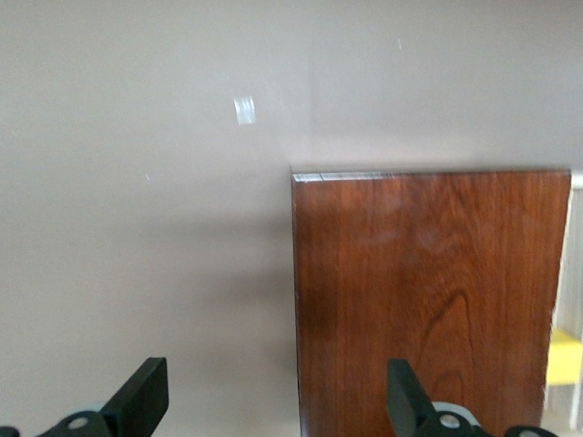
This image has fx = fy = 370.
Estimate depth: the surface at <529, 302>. Roughly 35.5 cm from the viewpoint.
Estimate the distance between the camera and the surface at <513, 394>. It's about 37.4 cm away.
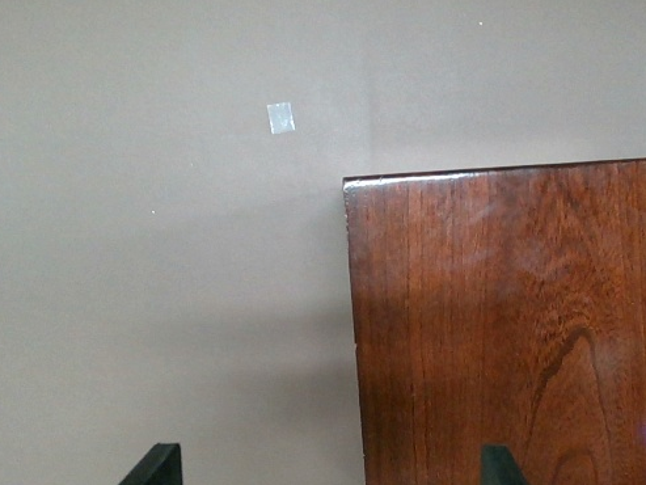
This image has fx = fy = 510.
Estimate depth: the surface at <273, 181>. Roughly 54.6 cm from the viewpoint.
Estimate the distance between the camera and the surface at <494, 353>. It's about 33.9 cm away.
